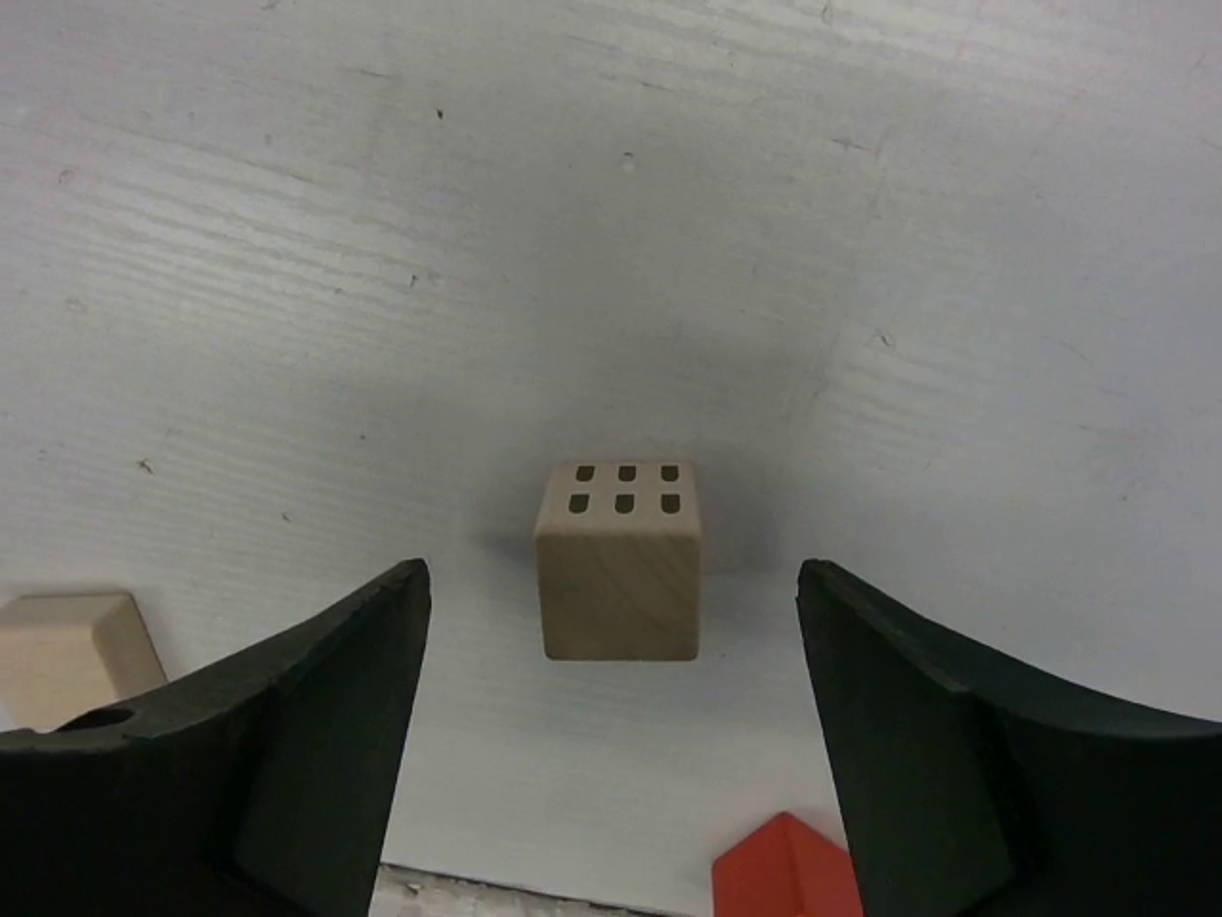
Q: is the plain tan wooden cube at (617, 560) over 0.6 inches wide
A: Yes
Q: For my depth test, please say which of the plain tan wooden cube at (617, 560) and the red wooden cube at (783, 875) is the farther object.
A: Comparing the red wooden cube at (783, 875) and the plain tan wooden cube at (617, 560), the more distant object is the red wooden cube.
